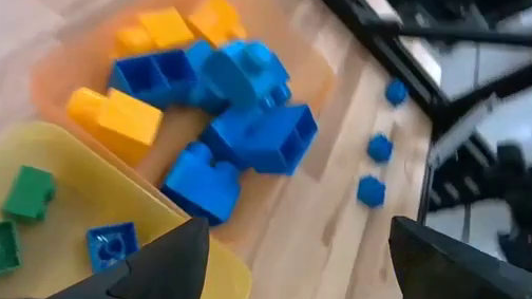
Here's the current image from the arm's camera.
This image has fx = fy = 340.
Suppose the image were accidentally flipped left-to-right. On which side of centre would the small green block located at column 33, row 187 then be, right or left?
Right.

Does a push to the right in the image carry the small green block located at column 33, row 187 away from or toward the tiny orange block located at column 213, row 21?
Toward.

Zoomed in at the top of this image and scrolling down, which of the tiny orange block located at column 213, row 21 or the small green block located at column 33, row 187 comes into view first?
The tiny orange block.

If a printed copy of the photo were rotated by 180 degrees twice, where would the tiny blue block located at column 111, row 239 be, left or right?
Left.

Suppose scene points in front of the lens get negative z values. Which object's z is the minimum of the two, the tiny orange block located at column 213, row 21 or the small green block located at column 33, row 187?
The tiny orange block.

To move the tiny blue block located at column 111, row 239 farther from the frame's centre, would a left or right pan of the camera help?
Right.

